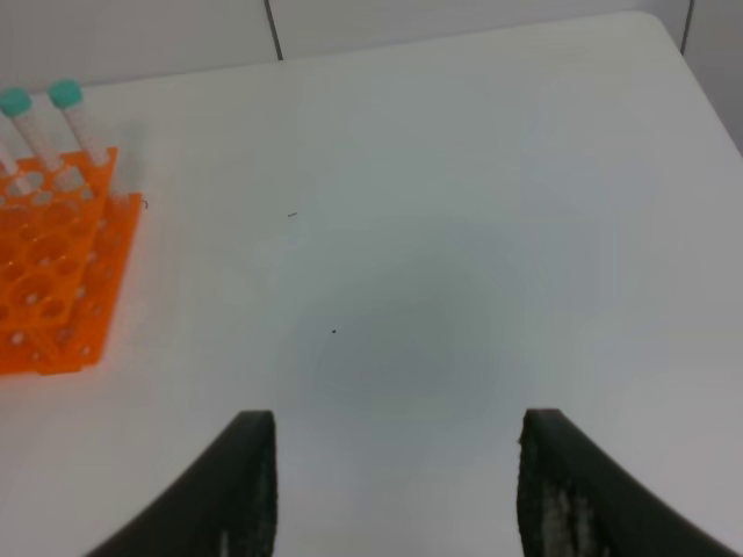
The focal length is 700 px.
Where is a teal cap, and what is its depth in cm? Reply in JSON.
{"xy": [65, 93], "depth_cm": 48.1}
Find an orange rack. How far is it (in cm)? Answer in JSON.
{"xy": [65, 240], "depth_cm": 47.7}
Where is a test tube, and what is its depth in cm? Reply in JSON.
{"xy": [50, 153], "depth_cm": 51.4}
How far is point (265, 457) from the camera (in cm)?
10.9
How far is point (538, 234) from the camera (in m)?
0.496
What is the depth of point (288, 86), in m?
0.651
